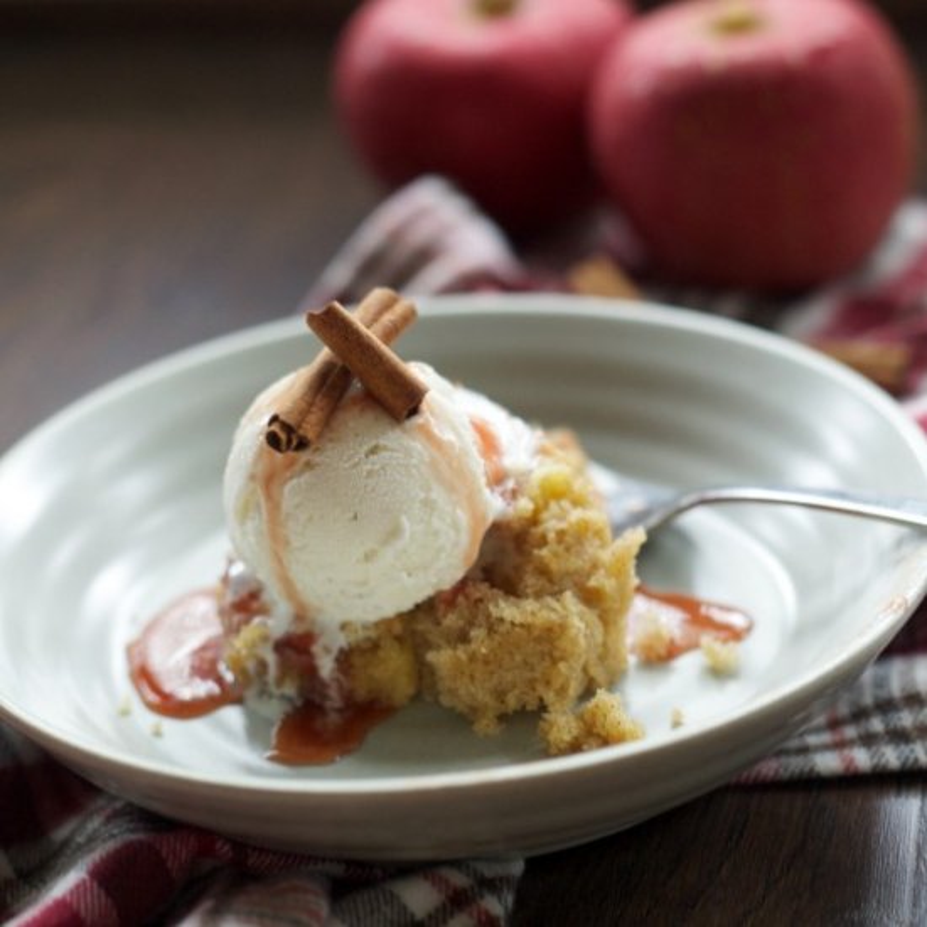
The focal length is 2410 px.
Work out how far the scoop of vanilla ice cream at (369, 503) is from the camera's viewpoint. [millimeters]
508 mm

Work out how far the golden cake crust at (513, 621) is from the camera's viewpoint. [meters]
0.51 m

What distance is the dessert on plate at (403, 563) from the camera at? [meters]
0.51 m

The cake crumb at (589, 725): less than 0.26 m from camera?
no

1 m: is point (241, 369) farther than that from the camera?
no

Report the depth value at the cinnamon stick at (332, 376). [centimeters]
51 cm

